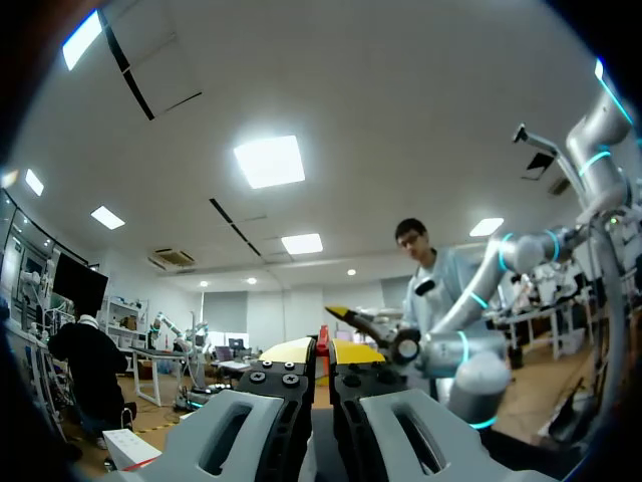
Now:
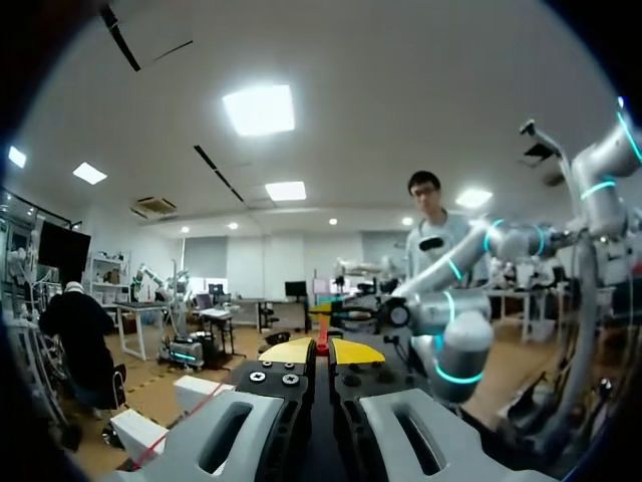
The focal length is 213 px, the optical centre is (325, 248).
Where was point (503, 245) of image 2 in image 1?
[517, 257]
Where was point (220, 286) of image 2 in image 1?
[240, 341]
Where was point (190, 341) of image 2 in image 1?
[208, 392]
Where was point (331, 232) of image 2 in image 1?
[350, 283]
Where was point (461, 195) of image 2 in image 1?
[474, 225]
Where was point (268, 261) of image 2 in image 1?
[288, 315]
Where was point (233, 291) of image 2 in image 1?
[253, 346]
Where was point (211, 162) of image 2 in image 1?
[226, 215]
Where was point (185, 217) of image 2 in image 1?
[203, 270]
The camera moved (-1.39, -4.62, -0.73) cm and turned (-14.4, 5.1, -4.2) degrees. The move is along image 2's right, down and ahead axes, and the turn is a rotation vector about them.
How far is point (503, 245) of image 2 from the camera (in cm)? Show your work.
Match in image 1: (517, 257)
Lens distortion: too large to triangulate
Depth by eye ≈ 47.1 cm
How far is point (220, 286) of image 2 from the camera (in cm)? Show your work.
Match in image 1: (240, 341)
Lens distortion: too large to triangulate
Depth by eye ≈ 498.8 cm
